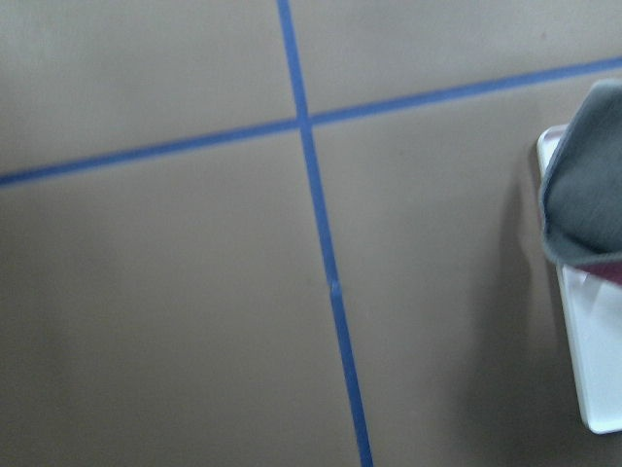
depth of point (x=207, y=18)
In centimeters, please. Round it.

38 centimetres.

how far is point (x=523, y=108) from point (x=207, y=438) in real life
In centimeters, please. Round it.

37 centimetres.

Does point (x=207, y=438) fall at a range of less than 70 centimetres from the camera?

Yes.

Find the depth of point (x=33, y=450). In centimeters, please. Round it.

37 centimetres.

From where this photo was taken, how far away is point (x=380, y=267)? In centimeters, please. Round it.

37 centimetres.

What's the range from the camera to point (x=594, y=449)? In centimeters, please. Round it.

36 centimetres.

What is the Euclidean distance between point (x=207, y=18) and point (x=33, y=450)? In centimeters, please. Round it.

39 centimetres.

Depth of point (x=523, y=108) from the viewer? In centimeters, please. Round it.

37 centimetres.

